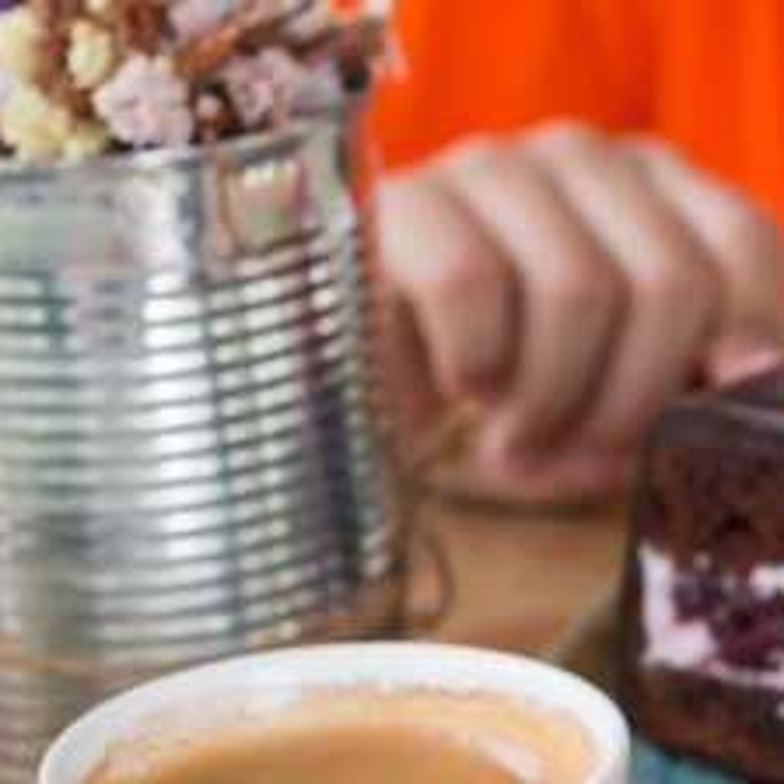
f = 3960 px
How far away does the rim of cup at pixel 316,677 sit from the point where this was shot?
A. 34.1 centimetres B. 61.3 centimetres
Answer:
B. 61.3 centimetres
